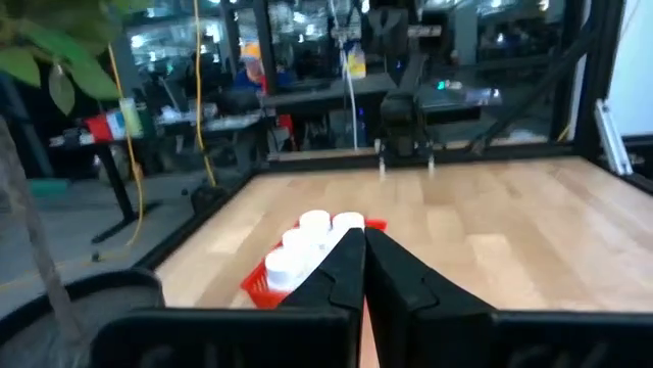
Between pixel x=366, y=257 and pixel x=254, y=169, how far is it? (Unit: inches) 30.7 in
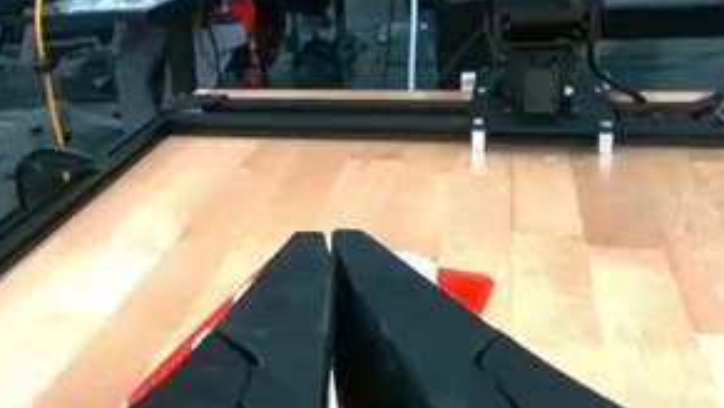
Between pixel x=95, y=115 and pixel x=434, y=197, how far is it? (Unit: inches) 122.9 in
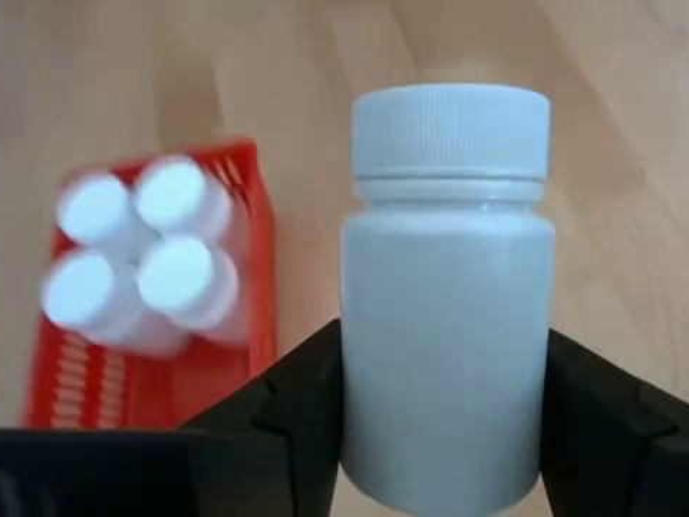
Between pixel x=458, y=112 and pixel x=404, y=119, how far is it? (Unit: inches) 0.3 in
